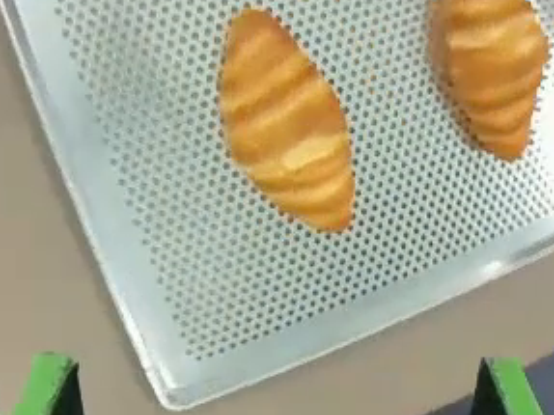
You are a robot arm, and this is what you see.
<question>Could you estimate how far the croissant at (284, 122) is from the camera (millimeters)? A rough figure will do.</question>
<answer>394</answer>
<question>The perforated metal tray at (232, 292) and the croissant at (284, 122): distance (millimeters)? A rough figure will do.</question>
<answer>130</answer>
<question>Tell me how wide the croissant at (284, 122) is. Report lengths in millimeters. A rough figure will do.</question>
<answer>67</answer>
